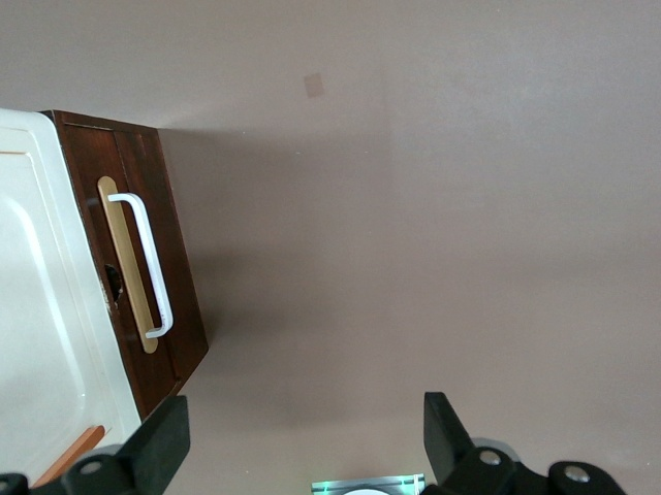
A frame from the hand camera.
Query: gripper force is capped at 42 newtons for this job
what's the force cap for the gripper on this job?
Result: the gripper force is capped at 42 newtons.
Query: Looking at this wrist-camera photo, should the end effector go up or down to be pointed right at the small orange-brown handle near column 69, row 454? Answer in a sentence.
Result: In the wrist camera frame, the gripper points at the small orange-brown handle near column 69, row 454 by going down.
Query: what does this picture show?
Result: a dark brown wooden unit with a white panel and a white handle on the left, a plain pale surface filling most of the view, and black gripper fingers along the bottom edge.
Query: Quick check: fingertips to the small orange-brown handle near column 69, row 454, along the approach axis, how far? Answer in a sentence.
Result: Counting only the direction the gripper points, the small orange-brown handle near column 69, row 454 is ahead of the jaw tips by 150 mm.
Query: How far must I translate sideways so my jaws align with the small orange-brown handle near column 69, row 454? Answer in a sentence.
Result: The off-center distance of the small orange-brown handle near column 69, row 454 from the gripper centerline is 208 mm to the left.
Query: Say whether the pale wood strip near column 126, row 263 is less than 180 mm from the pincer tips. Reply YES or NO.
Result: NO
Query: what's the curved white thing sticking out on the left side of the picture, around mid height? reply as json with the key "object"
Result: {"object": "handle"}
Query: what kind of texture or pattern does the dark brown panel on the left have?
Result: dark wood grain
